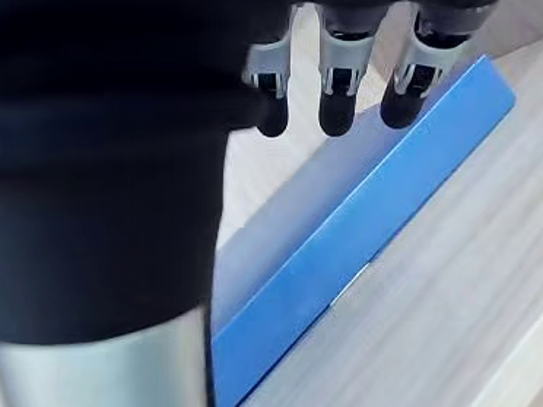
Looking through the camera, the surface at x=28, y=363 is about 6.2 cm away.
In camera coordinates, the surface at x=104, y=256 has a depth of 5.9 cm.
From the surface at x=511, y=54 to the surface at x=28, y=363 it is 37.2 cm.
Checking the surface at x=206, y=264 against the surface at x=288, y=169, the one with less depth is the surface at x=206, y=264.
The surface at x=133, y=242 and the surface at x=399, y=266 sit about 20.1 cm from each other.
Going straight from the surface at x=104, y=256 to the surface at x=288, y=169 covers 42.6 cm.
The depth of the surface at x=511, y=54 is 33.5 cm.
In camera coordinates, the surface at x=399, y=266 has a depth of 23.8 cm.
